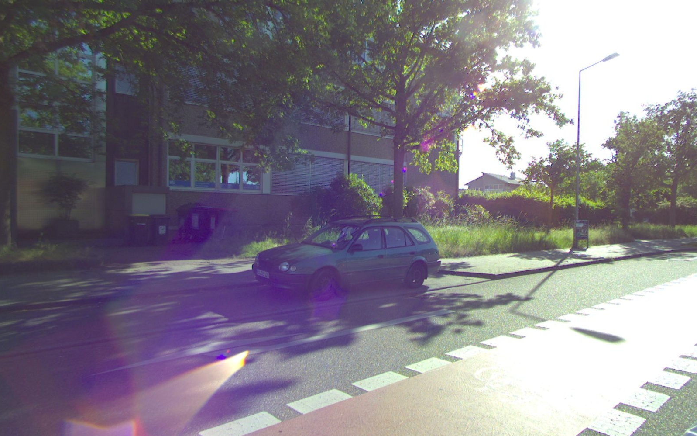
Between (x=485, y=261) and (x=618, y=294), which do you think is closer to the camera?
(x=618, y=294)

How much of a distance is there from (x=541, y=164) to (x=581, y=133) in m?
3.36

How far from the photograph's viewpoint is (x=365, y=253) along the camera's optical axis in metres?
8.25

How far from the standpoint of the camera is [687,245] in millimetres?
22514

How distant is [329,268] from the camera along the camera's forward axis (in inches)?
306

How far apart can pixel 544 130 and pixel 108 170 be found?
56.6ft

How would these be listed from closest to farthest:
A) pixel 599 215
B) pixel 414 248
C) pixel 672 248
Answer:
pixel 414 248 < pixel 672 248 < pixel 599 215

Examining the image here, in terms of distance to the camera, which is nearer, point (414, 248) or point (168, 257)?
point (414, 248)

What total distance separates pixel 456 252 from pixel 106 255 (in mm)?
10715

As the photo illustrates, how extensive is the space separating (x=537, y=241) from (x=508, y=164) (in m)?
3.47

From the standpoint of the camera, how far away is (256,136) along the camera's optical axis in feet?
29.4

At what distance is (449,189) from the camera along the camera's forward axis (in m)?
31.5

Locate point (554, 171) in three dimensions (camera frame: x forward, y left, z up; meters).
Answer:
(22.98, -11.03, 2.40)

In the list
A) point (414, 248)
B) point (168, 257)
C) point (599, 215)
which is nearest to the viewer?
point (414, 248)

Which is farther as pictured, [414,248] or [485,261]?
[485,261]

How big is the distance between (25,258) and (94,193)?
887 centimetres

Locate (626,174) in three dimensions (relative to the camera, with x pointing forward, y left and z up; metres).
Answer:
(30.94, -19.98, 3.03)

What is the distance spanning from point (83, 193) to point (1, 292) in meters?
8.57

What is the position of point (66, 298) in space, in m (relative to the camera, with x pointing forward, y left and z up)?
(6.84, 4.40, -1.21)

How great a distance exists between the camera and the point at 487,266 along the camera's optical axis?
12.1m

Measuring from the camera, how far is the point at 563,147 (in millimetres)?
23647

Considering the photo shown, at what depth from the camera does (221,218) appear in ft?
50.0

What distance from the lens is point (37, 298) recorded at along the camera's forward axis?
6.78 meters
